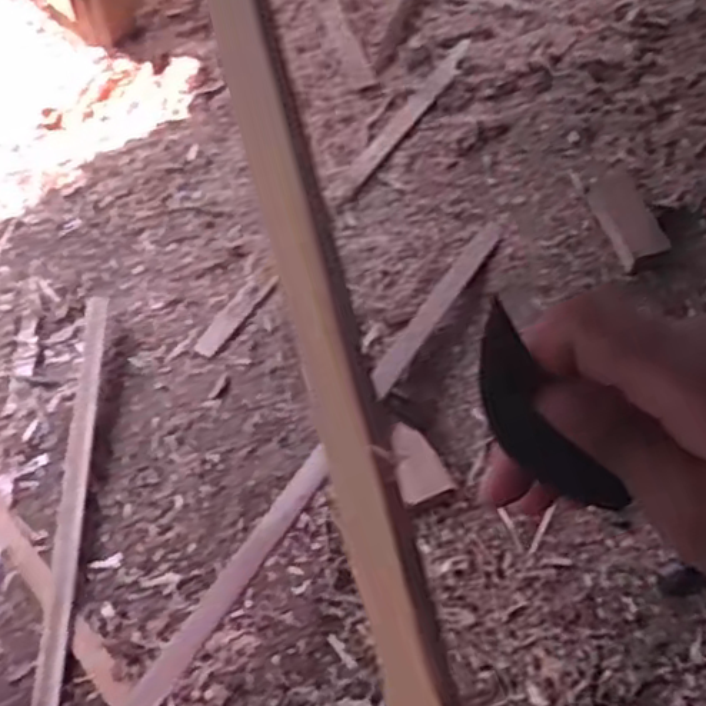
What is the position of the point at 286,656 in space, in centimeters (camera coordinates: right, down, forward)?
(-5.4, 24.7, 74.5)

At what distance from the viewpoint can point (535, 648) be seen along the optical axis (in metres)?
0.735

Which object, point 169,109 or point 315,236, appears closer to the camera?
point 315,236

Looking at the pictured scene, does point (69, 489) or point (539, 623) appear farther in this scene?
point (69, 489)

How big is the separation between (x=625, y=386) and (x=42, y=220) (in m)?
0.892

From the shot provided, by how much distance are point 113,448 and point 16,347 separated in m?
0.163

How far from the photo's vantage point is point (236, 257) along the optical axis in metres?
0.975

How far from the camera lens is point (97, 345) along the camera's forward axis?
900 mm

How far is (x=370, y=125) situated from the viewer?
3.454 ft

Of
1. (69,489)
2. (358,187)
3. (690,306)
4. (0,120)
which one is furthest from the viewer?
(0,120)

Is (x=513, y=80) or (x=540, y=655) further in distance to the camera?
(x=513, y=80)

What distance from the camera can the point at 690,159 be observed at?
0.981m

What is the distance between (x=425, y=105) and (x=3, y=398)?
56.1 cm

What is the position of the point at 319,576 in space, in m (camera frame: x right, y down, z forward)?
(-0.028, 0.190, 0.779)

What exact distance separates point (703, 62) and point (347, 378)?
100.1 centimetres

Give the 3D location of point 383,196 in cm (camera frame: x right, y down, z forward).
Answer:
(3.4, -17.1, 100.5)

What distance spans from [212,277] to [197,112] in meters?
0.245

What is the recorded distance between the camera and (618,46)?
1098 millimetres

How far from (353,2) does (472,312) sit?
482 mm

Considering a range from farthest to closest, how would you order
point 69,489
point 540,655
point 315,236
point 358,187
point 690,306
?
1. point 358,187
2. point 690,306
3. point 69,489
4. point 540,655
5. point 315,236

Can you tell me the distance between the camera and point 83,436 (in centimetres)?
84.6

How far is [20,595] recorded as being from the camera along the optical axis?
79.1 centimetres

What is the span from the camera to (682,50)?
1.084 meters
